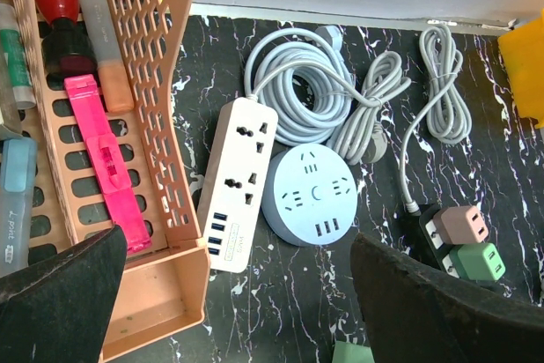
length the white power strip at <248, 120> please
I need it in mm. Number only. 158
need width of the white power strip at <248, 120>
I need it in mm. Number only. 55
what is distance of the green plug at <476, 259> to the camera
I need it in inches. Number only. 17.4
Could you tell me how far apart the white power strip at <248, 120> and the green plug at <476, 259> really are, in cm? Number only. 31.8
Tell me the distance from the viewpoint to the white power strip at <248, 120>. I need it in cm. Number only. 35.4
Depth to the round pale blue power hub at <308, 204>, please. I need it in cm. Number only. 39.2
